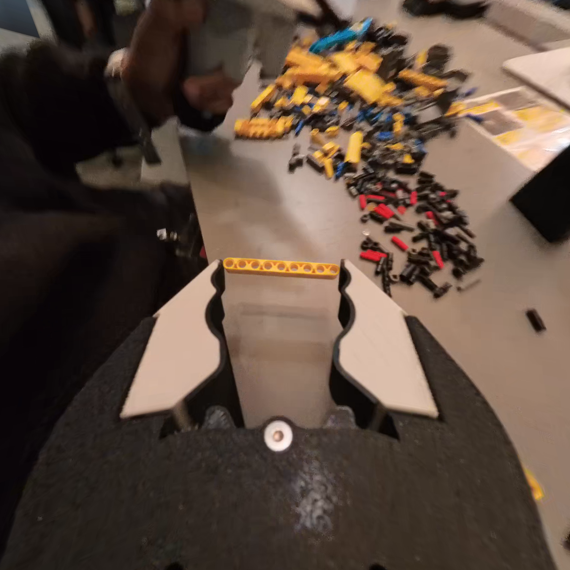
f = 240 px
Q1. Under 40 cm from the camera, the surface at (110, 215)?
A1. yes

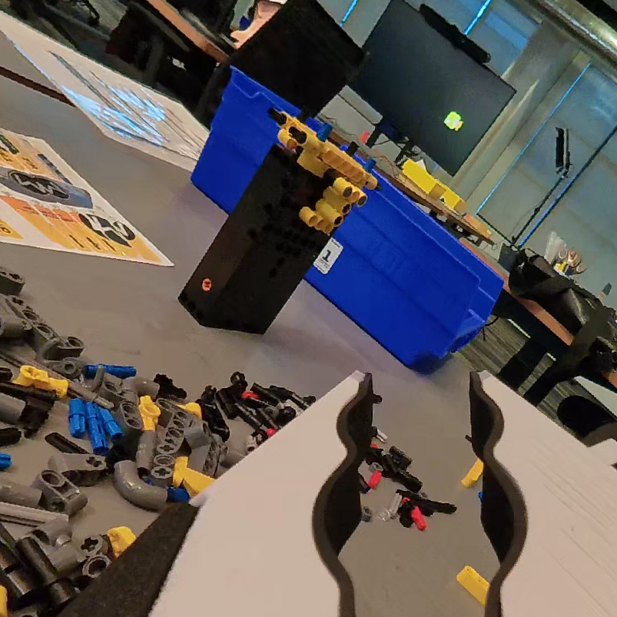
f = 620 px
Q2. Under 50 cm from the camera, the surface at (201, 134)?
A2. no

